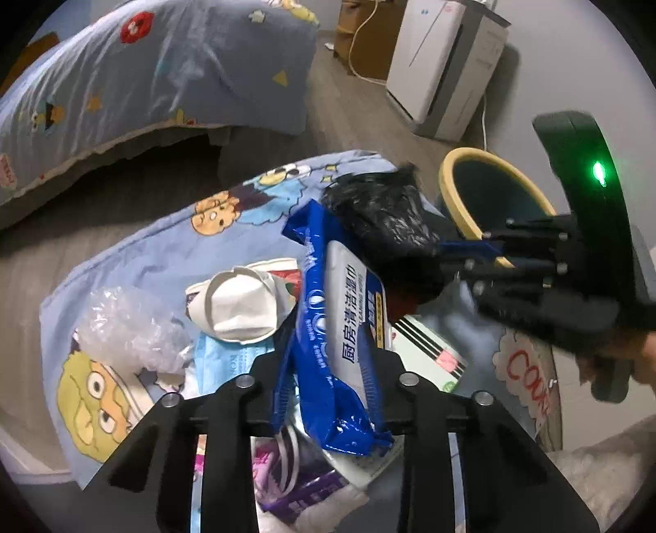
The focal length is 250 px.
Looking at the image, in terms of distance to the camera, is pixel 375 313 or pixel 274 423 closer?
pixel 274 423

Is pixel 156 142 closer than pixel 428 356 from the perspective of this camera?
No

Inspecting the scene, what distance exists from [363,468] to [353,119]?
95.6 cm

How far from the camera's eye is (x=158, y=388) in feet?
0.525

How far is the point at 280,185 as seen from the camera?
0.261 m

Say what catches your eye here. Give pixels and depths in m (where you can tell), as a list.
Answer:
- crushed paper cup [242,303]: 0.148 m
- light blue face mask [221,357]: 0.139 m
- cartoon-print cushion [172,253]: 0.215 m
- crumpled clear film [126,327]

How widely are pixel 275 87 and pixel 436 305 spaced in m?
0.437

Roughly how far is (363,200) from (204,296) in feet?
0.393

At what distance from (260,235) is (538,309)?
0.749 ft

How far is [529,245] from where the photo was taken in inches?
5.34

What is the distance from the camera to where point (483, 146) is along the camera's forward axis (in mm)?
765

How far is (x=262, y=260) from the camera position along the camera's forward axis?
0.742ft

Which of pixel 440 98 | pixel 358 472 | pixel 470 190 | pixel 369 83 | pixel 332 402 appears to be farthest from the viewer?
pixel 369 83

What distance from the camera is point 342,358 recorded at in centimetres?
11.0

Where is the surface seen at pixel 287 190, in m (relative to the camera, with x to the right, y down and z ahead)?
(-0.044, -0.086, 0.259)

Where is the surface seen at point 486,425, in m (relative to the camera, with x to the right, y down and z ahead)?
(0.045, 0.044, 0.052)

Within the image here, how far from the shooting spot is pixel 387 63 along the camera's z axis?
3.313 feet

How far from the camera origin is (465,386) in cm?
18.5
